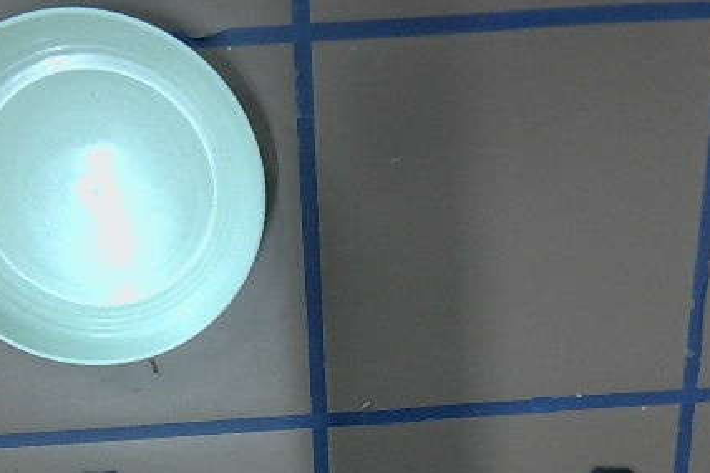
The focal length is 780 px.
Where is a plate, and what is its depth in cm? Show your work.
Pixel: (87, 176)
Endpoints: (83, 9), (83, 362)
Apparent span = 362 - 9 = 353 px
Physical span ≈ 19.5 cm
Distance from the camera = focal length · physical span / apparent span = 780 · 19.5 / 353 = 43.1 cm
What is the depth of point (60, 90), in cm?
42.5
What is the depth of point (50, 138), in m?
0.434
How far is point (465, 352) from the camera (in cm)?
48.6
